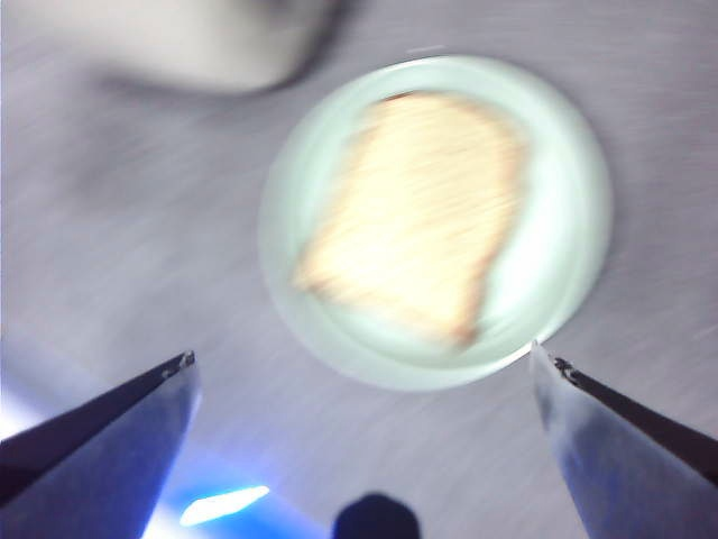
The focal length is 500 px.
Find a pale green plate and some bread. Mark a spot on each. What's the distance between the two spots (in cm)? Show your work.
Pale green plate: at (544, 272), depth ≈ 29.1 cm
Bread: at (417, 221), depth ≈ 30.4 cm
Offset across the image ≈ 7.8 cm
Depth offset = 30.4 − 29.1 = 1.3 cm
Straight-line distance = √(offset across the image² + depth offset²) = √(7.8² + 1.3²) = 7.9 cm
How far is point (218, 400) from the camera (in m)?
0.36
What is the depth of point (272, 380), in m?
0.35
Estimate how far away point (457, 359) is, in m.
0.30
